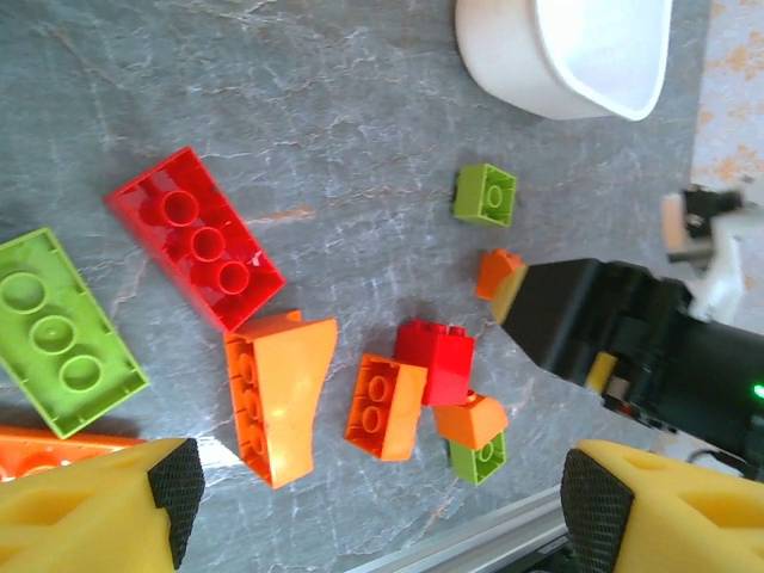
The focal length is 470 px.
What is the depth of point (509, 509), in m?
0.362
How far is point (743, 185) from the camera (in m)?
0.222
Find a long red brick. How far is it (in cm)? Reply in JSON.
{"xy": [197, 239], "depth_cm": 17.4}
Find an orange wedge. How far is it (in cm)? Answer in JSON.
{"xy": [277, 387], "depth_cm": 18.6}
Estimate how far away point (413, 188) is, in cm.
26.7
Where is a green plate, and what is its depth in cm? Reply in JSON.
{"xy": [60, 328], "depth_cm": 15.4}
